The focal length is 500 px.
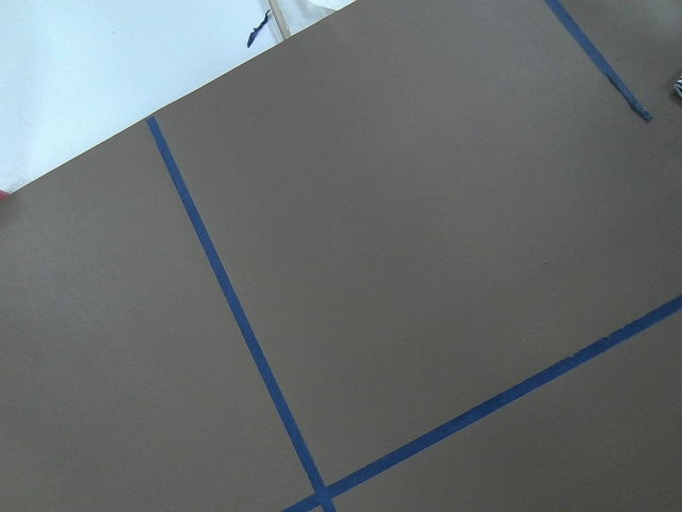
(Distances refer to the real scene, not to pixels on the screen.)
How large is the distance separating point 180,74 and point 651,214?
0.554m

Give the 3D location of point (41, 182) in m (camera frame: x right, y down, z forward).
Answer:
(-0.313, -0.079, 0.515)

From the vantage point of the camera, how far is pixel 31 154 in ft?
2.097

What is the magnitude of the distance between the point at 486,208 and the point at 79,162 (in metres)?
0.411

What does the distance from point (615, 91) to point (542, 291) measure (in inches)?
7.82

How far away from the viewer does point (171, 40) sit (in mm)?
649

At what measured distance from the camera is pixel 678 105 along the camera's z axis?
1.441 feet

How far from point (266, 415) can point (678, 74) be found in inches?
18.83

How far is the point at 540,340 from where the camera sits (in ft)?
1.359

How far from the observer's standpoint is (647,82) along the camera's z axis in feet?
1.467

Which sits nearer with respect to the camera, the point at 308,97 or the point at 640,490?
the point at 640,490

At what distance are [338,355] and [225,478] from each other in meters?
0.142

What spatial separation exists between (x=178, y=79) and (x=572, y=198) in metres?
0.490

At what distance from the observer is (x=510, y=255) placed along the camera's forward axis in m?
0.432

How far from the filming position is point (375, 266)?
0.447m

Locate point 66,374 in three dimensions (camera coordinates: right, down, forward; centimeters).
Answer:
(-25.8, 10.9, 46.5)

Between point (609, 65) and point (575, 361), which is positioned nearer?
point (575, 361)

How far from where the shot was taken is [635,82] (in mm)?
449

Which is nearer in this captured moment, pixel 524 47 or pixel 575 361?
pixel 575 361

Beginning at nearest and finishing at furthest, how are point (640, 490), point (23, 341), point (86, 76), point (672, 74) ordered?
point (640, 490)
point (672, 74)
point (23, 341)
point (86, 76)

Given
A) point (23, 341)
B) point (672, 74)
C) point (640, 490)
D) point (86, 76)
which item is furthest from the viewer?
point (86, 76)

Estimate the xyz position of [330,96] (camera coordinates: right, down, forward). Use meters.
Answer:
(-0.010, -0.160, 0.488)

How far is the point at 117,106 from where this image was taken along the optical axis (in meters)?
0.638
